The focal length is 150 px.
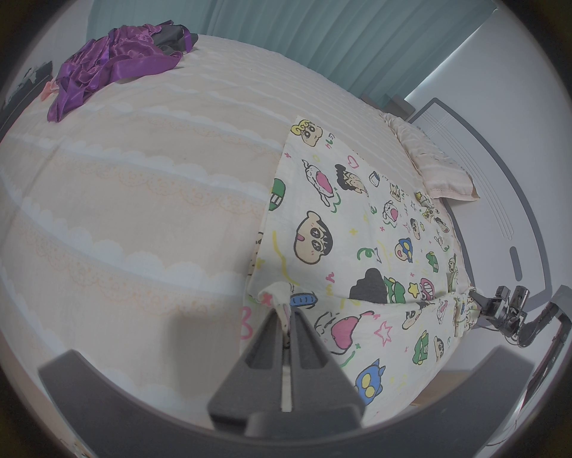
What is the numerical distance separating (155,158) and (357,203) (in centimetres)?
21.7

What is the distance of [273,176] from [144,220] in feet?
0.37

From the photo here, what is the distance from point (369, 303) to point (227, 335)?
0.10 metres

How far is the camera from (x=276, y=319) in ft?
0.24

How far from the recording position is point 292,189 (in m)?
0.14

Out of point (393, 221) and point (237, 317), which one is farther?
point (393, 221)

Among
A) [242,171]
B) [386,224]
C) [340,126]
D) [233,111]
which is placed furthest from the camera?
[340,126]

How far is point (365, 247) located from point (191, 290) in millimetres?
156

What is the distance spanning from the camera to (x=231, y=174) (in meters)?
0.12

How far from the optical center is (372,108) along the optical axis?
2.613 ft

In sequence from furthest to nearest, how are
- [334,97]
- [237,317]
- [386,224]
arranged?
[334,97] > [386,224] > [237,317]

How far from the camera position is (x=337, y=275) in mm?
120

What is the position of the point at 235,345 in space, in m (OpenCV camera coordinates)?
(-0.029, 0.069, 0.077)

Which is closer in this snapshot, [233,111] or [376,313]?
[376,313]

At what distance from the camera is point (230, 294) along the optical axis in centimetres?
8.9

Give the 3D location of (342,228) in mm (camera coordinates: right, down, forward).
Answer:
(57, -1, 149)

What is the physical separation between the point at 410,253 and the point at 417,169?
576 millimetres

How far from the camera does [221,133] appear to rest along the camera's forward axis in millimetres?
139

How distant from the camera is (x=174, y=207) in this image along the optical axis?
94 mm

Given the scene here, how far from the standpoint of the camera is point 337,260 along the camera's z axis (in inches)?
5.04

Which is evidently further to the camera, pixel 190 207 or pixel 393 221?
pixel 393 221

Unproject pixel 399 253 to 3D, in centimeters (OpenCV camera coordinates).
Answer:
(16.1, 3.4, 18.5)

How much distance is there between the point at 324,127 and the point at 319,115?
49mm
